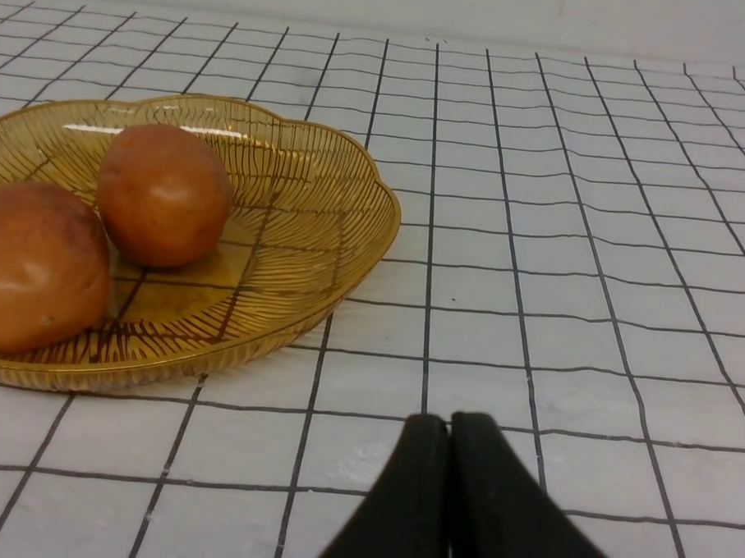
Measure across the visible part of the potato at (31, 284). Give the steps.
True size ≈ 7.4 cm
Endpoints: (5, 184), (47, 345)
Apparent size = √((47 − 5)² + (345 − 184)²) = 166 px
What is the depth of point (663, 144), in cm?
57.8
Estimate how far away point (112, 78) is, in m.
0.582
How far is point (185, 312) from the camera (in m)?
0.357
